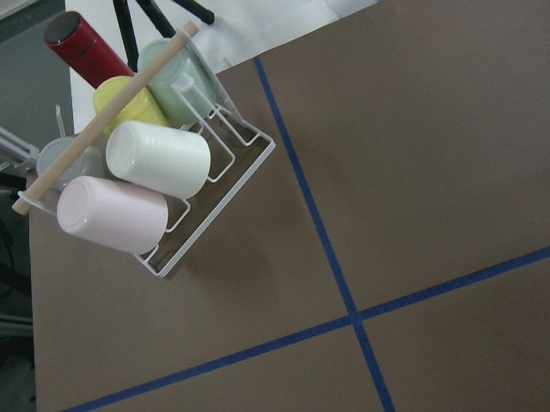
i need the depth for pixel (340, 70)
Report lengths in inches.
20.9 in
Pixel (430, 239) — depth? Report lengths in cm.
42.3 cm
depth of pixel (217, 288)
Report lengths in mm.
467 mm
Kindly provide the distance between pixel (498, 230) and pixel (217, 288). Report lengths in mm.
309 mm
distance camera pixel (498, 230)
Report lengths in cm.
40.9 cm
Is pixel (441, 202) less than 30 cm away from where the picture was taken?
no
